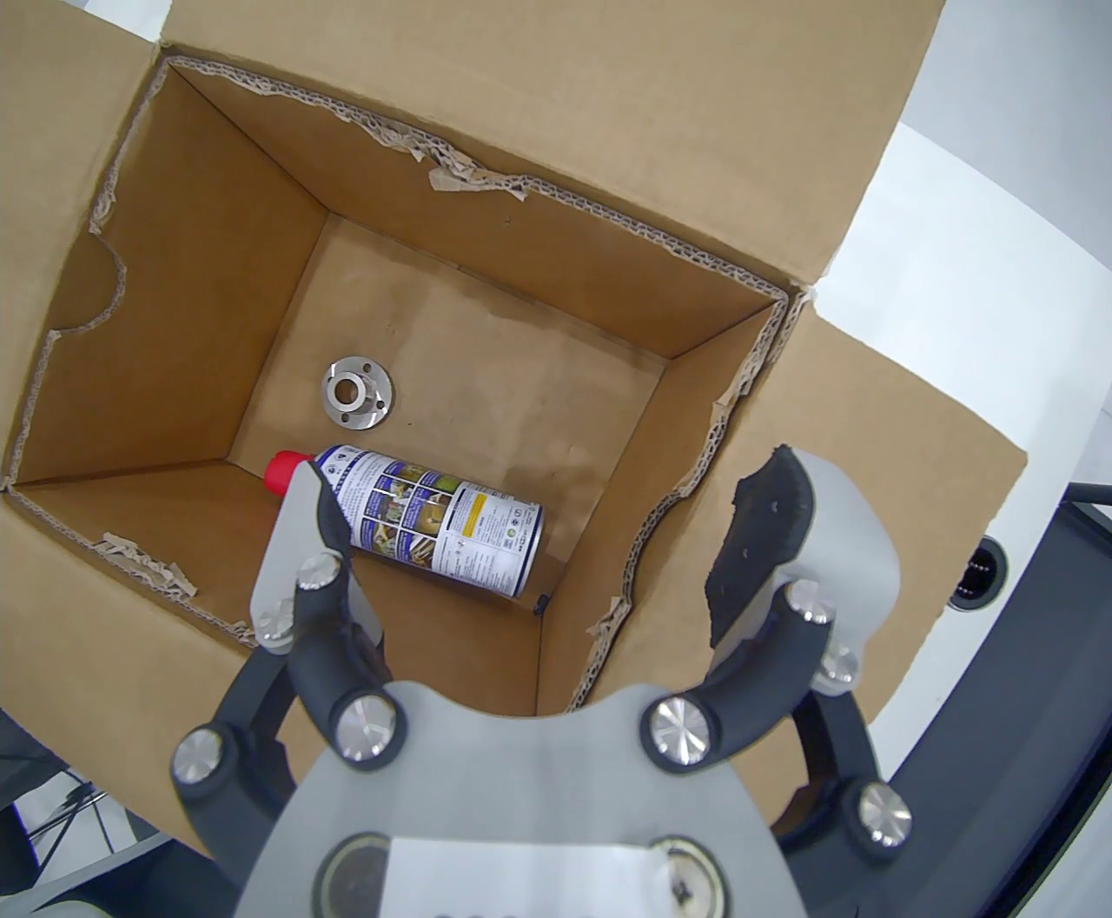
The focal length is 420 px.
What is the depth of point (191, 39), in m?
0.157
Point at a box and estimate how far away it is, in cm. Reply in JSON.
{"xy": [558, 112], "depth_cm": 14.7}
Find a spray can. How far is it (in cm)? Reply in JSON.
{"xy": [439, 521], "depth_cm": 25.8}
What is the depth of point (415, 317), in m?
0.316
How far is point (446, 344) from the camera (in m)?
0.316
